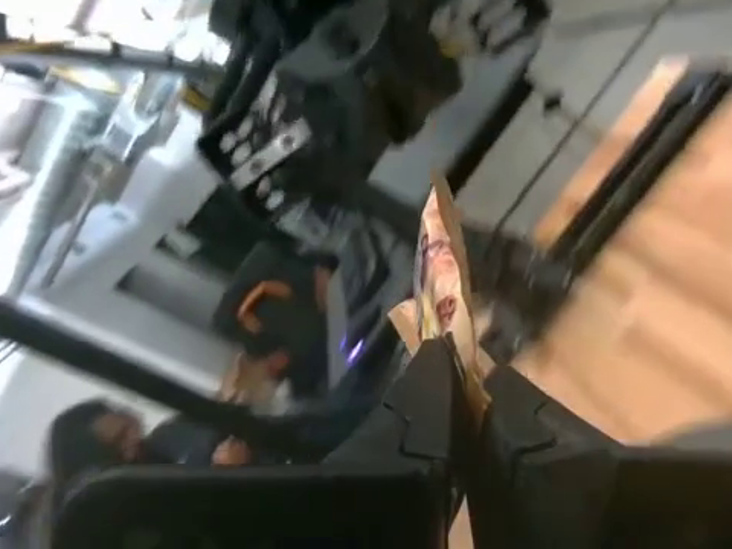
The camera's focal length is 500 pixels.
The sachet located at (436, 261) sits 5 inches from the camera.
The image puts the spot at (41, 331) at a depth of 24 inches.
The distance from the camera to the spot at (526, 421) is 3 inches.
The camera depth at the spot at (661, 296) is 20 inches.
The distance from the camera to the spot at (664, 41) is 93 inches.
